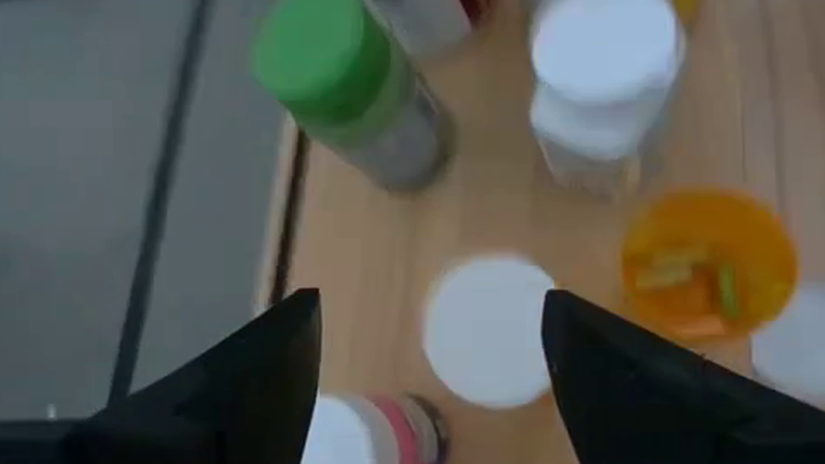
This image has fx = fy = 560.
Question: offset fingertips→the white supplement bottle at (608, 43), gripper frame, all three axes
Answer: Move 50 mm to the right, 49 mm up and 66 mm forward.

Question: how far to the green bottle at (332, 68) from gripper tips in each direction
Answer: 30 mm to the left, 41 mm up and 87 mm forward to reach the green bottle at (332, 68).

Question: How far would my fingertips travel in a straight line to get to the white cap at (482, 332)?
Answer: That's about 63 mm.

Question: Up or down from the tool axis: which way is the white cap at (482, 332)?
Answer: To aim directly at the white cap at (482, 332), the end effector must shift, in its own frame, down.

